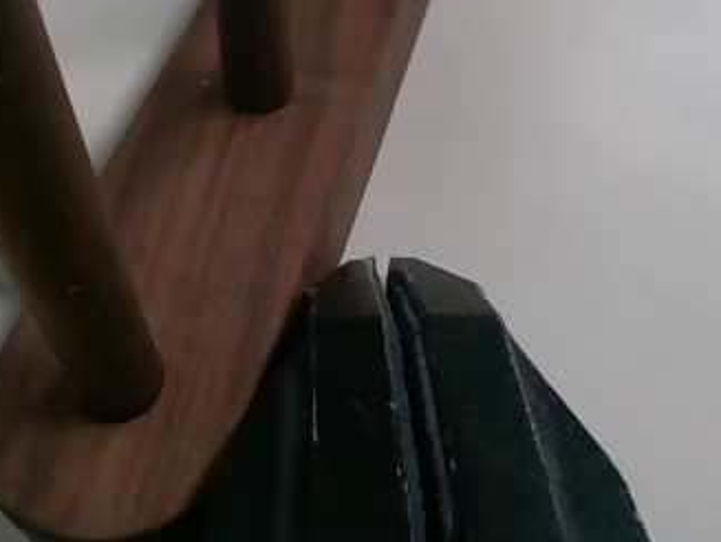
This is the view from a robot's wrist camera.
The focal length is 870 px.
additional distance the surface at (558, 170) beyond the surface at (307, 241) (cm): 2.8
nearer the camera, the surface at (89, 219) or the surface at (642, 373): surface at (89, 219)
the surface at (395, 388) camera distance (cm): 7.1
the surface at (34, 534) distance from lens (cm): 7.7
